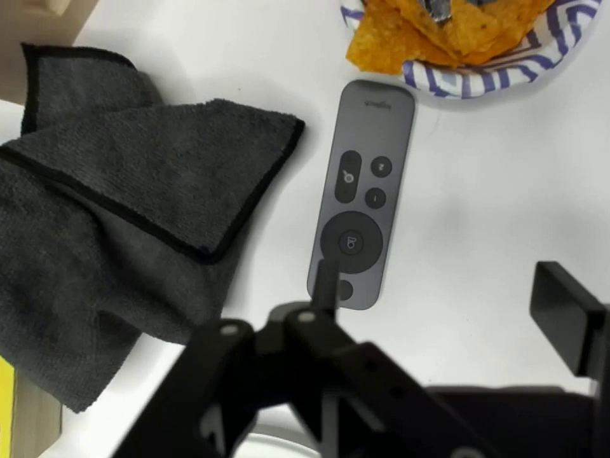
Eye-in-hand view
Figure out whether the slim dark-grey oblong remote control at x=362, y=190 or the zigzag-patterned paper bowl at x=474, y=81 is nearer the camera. It's the zigzag-patterned paper bowl.
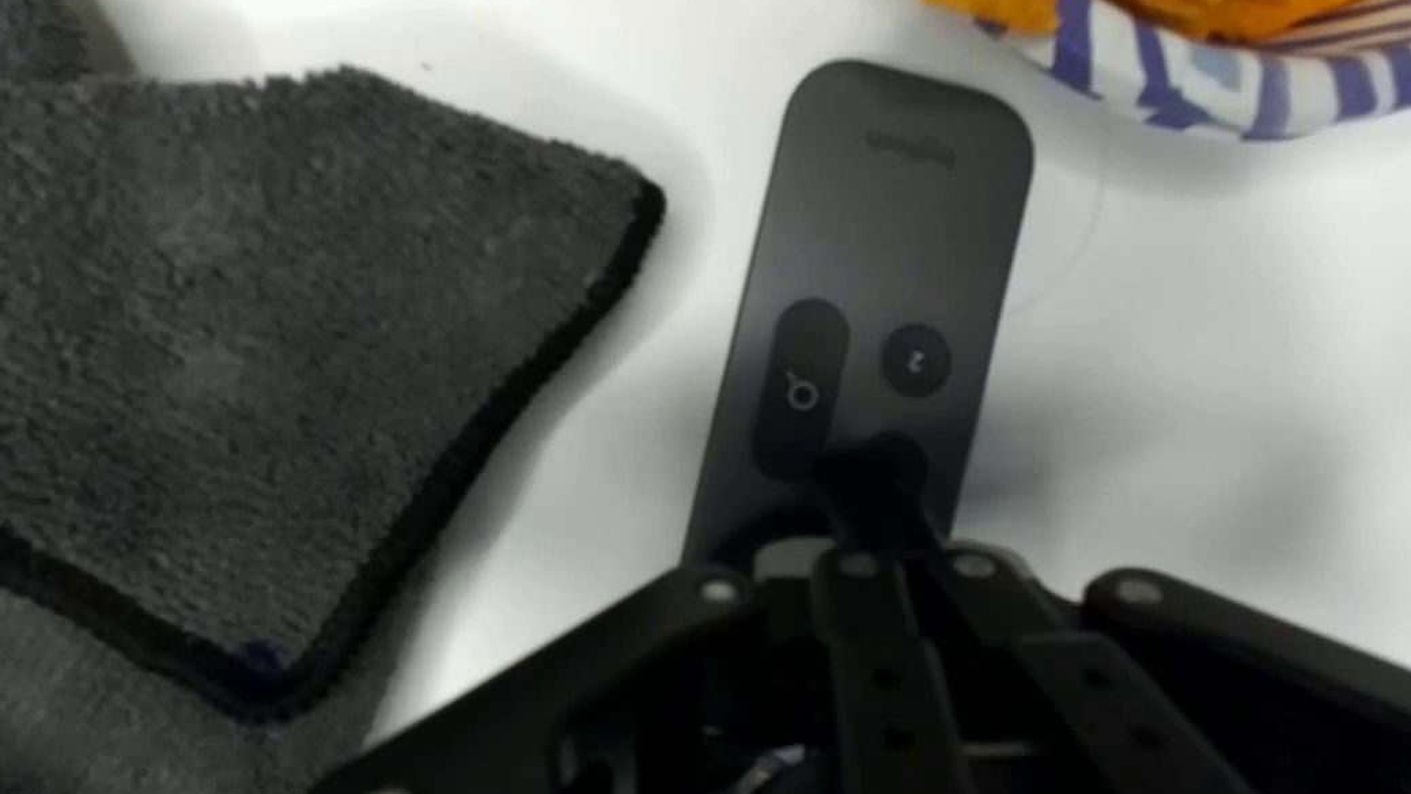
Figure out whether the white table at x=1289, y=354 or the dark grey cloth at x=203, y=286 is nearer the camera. It's the dark grey cloth.
